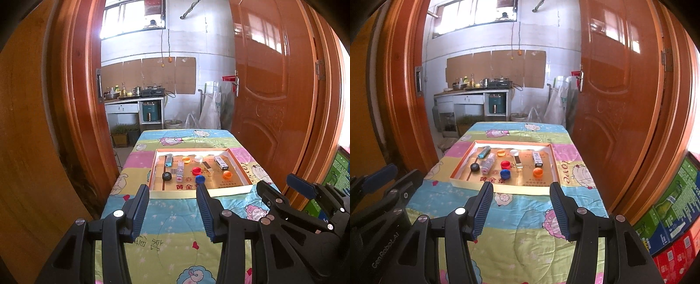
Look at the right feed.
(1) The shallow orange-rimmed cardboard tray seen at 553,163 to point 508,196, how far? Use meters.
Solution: Somewhere around 0.183 meters.
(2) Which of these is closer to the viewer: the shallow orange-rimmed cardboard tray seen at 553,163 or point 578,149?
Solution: The shallow orange-rimmed cardboard tray seen at 553,163 is closer.
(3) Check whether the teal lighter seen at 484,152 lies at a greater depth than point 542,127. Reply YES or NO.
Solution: NO
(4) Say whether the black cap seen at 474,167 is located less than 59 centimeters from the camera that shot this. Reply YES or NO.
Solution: YES
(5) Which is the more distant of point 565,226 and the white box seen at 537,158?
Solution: The white box seen at 537,158 is further.
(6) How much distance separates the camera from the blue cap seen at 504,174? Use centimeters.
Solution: The depth is 38.8 centimeters.
